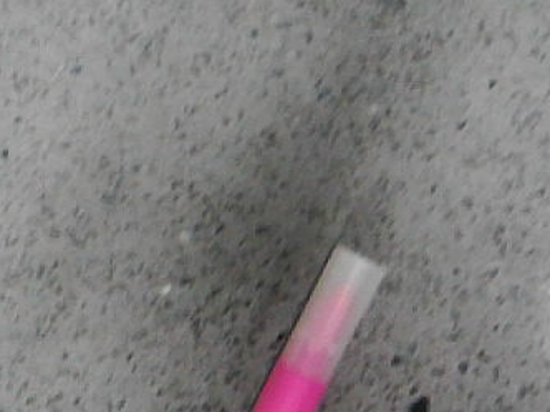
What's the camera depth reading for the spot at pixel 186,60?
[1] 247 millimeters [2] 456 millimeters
1
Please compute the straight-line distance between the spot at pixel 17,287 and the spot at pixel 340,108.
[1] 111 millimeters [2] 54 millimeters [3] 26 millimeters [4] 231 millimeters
1
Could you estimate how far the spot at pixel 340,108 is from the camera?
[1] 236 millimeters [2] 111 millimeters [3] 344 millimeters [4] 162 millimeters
1
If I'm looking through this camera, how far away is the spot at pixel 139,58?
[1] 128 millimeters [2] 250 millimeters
2
